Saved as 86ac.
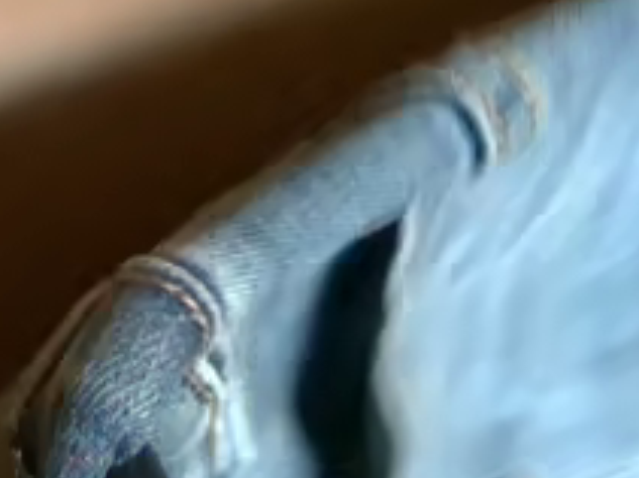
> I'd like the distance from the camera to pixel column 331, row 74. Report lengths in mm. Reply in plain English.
In this image, the depth of pixel column 331, row 74 is roughly 303 millimetres.
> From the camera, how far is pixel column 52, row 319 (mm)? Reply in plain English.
From the viewpoint of this photo, pixel column 52, row 319 is 257 millimetres away.
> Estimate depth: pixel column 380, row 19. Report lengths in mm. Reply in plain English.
Pixel column 380, row 19 is at a depth of 312 millimetres.
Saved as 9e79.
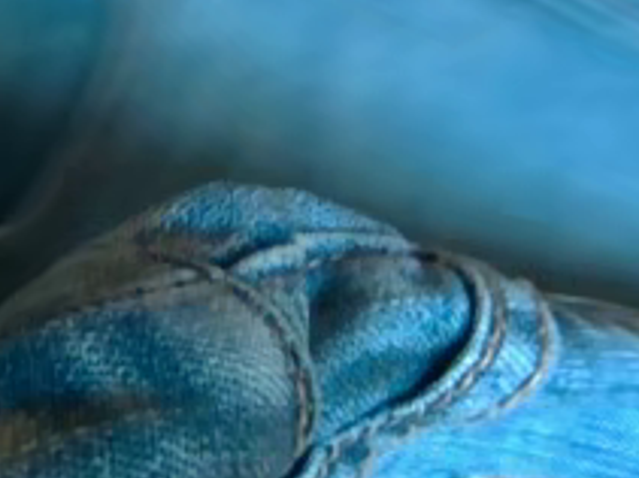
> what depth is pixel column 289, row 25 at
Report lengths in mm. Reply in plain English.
Along the camera's viewing axis, pixel column 289, row 25 is 244 millimetres out.
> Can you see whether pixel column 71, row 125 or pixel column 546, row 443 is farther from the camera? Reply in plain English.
Between pixel column 546, row 443 and pixel column 71, row 125, the one that lies farther from the camera is pixel column 546, row 443.
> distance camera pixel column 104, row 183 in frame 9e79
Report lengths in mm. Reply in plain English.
The range from the camera to pixel column 104, row 183 in frame 9e79 is 237 millimetres.
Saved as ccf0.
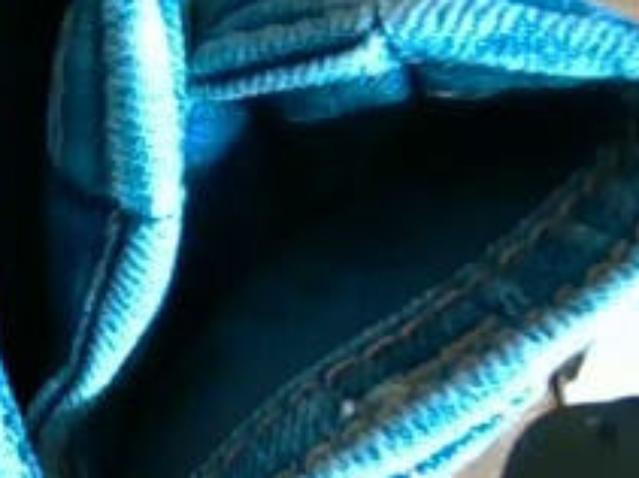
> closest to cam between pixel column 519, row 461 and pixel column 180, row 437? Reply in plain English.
Comparing pixel column 519, row 461 with pixel column 180, row 437, the nearer to the camera is pixel column 180, row 437.
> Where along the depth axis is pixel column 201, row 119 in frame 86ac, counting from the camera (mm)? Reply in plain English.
Pixel column 201, row 119 in frame 86ac has a depth from the camera of 279 millimetres.
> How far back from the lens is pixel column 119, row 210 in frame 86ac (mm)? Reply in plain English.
The distance from the camera to pixel column 119, row 210 in frame 86ac is 267 millimetres.
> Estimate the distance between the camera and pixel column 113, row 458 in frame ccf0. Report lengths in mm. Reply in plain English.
Pixel column 113, row 458 in frame ccf0 is at a depth of 83 millimetres.
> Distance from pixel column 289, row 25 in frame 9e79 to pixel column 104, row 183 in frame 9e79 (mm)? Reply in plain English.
The distance from pixel column 104, row 183 in frame 9e79 to pixel column 289, row 25 in frame 9e79 is 60 millimetres.
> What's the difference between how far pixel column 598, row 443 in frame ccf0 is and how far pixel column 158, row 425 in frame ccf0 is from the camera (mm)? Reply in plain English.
The range offset of pixel column 598, row 443 in frame ccf0 beyond pixel column 158, row 425 in frame ccf0 is 193 millimetres.
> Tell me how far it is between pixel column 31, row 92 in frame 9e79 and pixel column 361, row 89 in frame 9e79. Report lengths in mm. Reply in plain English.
distance from pixel column 31, row 92 in frame 9e79 to pixel column 361, row 89 in frame 9e79 is roughly 82 millimetres
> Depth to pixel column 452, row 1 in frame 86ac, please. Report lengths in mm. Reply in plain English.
The estimated depth of pixel column 452, row 1 in frame 86ac from the camera is 328 millimetres.
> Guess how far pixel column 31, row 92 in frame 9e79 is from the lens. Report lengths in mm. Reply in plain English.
As far as I can tell, pixel column 31, row 92 in frame 9e79 is 227 millimetres from the camera.
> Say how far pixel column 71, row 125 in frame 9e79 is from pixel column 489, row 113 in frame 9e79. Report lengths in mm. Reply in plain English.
Pixel column 71, row 125 in frame 9e79 and pixel column 489, row 113 in frame 9e79 sit about 107 millimetres from each other.
